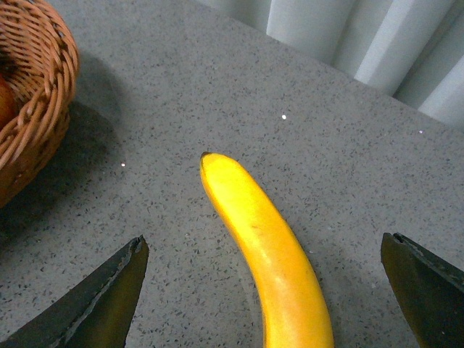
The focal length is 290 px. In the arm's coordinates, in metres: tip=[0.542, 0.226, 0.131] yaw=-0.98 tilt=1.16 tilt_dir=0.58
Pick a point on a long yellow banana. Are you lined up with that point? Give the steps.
Long yellow banana: pixel (295, 315)
Going straight down, the gripper lands at: (238, 306)
Error right in the image ≈ 0.027 m
Error up in the image ≈ -0.011 m
Image right, in the arm's axes = (cos(yaw), sin(yaw)) = (cos(-0.98), sin(-0.98)) = (0.557, -0.830)
Image up, in the arm's axes = (-sin(yaw), cos(yaw)) = (0.830, 0.557)
Move = error right × image right + error up × image up = 0.027 × (0.557, -0.830) + (-0.011) × (0.830, 0.557) = (0.006, -0.029) m
New position = tip + move = (0.542, 0.226) + (0.006, -0.029) = (0.548, 0.197) m
Length of the move = √(0.006² + (-0.029)²) = 0.030 m
Lined up (within 0.02 m)? 0.030 ≥ 0.02, so no
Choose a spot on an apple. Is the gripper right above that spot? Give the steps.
Apple: pixel (7, 96)
Going straight down, the gripper lands at: (238, 306)
Error right in the image ≈ -0.169 m
Error up in the image ≈ 0.124 m
Image right, in the arm's axes = (cos(yaw), sin(yaw)) = (cos(-0.98), sin(-0.98)) = (0.557, -0.830)
Image up, in the arm's axes = (-sin(yaw), cos(yaw)) = (0.830, 0.557)
Move = error right × image right + error up × image up = -0.169 × (0.557, -0.830) + 0.124 × (0.830, 0.557) = (0.009, 0.209) m
New position = tip + move = (0.542, 0.226) + (0.009, 0.209) = (0.551, 0.435) m
Length of the move = √(0.009² + 0.209²) = 0.209 m
Lined up (within 0.02 m)? 0.209 ≥ 0.02, so no
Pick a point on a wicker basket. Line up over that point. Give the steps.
Wicker basket: pixel (39, 56)
Going straight down, the gripper lands at: (238, 306)
Error right in the image ≈ -0.176 m
Error up in the image ≈ 0.188 m
Image right, in the arm's axes = (cos(yaw), sin(yaw)) = (cos(-0.98), sin(-0.98)) = (0.557, -0.830)
Image up, in the arm's axes = (-sin(yaw), cos(yaw)) = (0.830, 0.557)
Move = error right × image right + error up × image up = -0.176 × (0.557, -0.830) + 0.188 × (0.830, 0.557) = (0.058, 0.251) m
New position = tip + move = (0.542, 0.226) + (0.058, 0.251) = (0.600, 0.477) m
Length of the move = √(0.058² + 0.251²) = 0.258 m
Lined up to begin with (within 0.02 m)? 0.258 ≥ 0.02, so no
